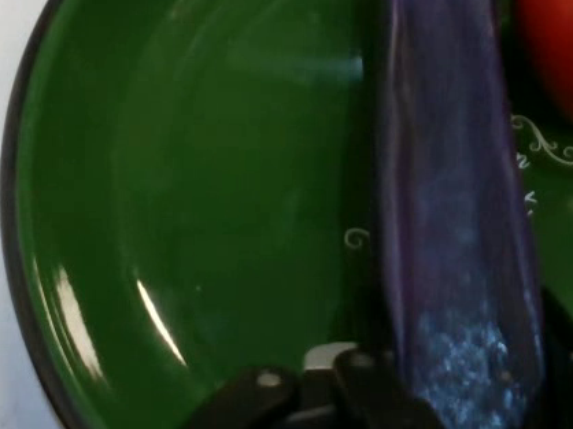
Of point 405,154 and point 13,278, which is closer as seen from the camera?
point 405,154

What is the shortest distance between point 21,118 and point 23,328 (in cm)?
5.0

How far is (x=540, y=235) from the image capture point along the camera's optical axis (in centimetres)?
22.6

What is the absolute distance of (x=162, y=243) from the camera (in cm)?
22.0

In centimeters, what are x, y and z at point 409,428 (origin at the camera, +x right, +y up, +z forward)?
(1.6, -2.8, 11.1)

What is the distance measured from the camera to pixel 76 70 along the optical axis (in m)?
0.21

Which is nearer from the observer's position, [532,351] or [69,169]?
[532,351]

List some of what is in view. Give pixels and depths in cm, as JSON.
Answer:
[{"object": "green plate", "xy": [210, 206], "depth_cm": 22.5}]

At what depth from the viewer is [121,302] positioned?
0.21 metres

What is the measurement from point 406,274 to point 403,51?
0.162 feet

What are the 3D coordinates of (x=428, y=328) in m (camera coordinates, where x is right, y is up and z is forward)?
(0.028, -0.022, 0.162)

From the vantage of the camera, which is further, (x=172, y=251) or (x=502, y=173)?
(x=172, y=251)

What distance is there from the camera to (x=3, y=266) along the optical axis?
0.22m

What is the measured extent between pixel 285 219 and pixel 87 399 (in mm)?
70

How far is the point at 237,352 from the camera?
21.4 centimetres

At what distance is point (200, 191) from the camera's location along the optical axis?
22.6 cm

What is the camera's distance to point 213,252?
221 millimetres

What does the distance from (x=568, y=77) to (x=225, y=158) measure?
0.09 m
